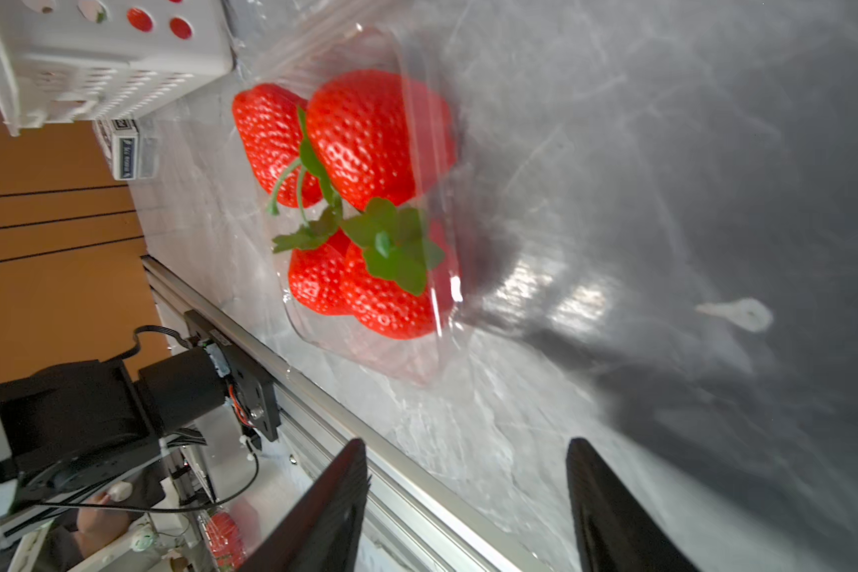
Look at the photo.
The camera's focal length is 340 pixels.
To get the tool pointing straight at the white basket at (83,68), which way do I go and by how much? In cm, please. 17.5 cm left and 9.5 cm up
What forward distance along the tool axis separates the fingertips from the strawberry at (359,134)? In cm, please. 4.0 cm
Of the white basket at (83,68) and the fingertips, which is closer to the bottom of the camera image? the fingertips
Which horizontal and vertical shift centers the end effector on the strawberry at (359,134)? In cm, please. 3.3 cm left and 7.6 cm up
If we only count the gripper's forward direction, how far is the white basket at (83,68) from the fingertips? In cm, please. 10.8 cm
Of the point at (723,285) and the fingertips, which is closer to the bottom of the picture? the fingertips
